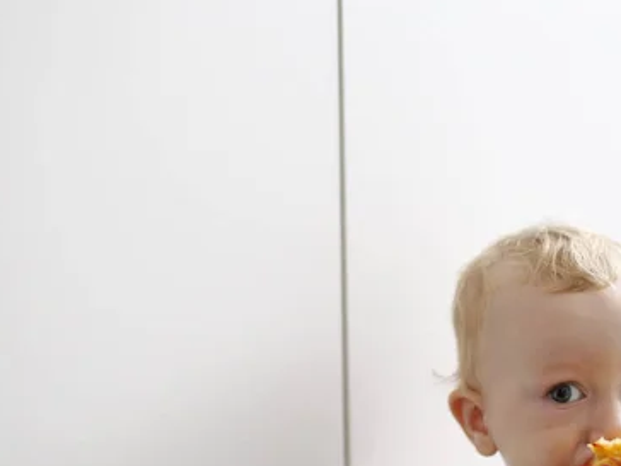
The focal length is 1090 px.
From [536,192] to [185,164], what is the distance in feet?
1.20

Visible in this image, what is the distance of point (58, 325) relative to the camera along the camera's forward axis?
61 centimetres

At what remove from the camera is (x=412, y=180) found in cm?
81

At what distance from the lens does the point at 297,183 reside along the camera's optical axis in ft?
2.41

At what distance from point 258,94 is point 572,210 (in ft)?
1.20

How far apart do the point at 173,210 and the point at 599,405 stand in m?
0.28

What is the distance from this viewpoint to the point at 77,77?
60 centimetres

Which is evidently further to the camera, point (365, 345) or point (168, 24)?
point (365, 345)

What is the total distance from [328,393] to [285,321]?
74 millimetres

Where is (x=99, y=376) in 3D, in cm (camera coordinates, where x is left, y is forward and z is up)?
(12, 63, -8)

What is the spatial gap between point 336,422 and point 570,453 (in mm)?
205

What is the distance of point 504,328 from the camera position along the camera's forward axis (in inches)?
26.2

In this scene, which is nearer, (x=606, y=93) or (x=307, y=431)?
(x=307, y=431)

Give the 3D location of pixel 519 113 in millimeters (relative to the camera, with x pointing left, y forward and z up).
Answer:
(-171, 889, 98)

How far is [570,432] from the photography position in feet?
2.08

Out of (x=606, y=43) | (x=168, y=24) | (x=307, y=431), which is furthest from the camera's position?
(x=606, y=43)

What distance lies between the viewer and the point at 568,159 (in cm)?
94

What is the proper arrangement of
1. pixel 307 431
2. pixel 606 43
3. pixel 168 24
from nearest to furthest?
1. pixel 168 24
2. pixel 307 431
3. pixel 606 43

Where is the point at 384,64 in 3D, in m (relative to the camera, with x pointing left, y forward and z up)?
(-0.05, 0.78, 0.12)

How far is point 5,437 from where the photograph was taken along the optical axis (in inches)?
23.6

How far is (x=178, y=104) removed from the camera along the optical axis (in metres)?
0.65

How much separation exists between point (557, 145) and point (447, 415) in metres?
0.25

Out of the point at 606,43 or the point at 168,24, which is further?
the point at 606,43
